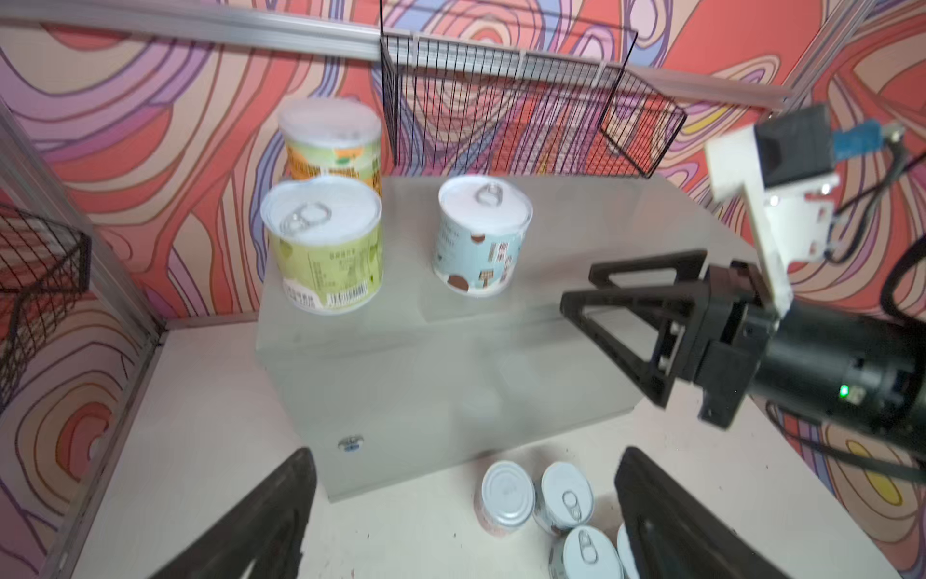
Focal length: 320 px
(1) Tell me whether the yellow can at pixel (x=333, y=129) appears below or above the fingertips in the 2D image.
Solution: above
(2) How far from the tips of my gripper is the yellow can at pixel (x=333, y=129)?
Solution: 23.6cm
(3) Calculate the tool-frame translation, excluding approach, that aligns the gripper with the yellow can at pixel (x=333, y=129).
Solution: 9.5cm to the left / 7.6cm up
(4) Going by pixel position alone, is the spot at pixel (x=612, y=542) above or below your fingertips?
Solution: below
